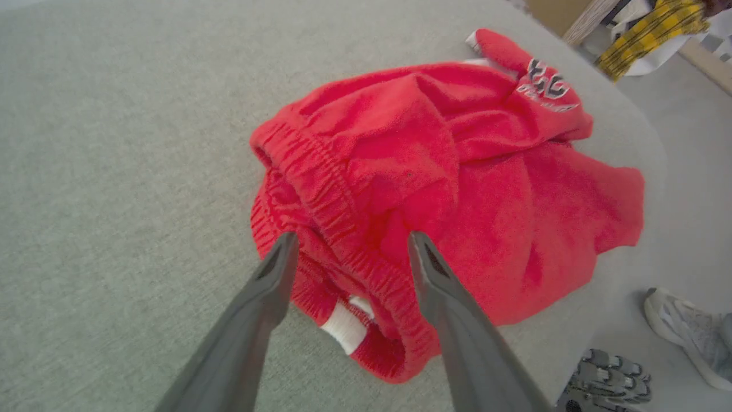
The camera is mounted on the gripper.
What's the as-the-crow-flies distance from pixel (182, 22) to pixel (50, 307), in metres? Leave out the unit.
0.190

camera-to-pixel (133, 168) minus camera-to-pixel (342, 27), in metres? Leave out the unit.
-0.083

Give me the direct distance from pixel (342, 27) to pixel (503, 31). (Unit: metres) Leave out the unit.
0.163

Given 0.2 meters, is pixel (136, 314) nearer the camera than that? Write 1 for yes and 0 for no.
1

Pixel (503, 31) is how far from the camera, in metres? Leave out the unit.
0.268

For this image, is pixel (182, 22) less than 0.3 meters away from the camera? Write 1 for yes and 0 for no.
1

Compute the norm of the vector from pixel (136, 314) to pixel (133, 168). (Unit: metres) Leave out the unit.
0.070

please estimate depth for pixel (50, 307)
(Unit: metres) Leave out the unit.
0.106

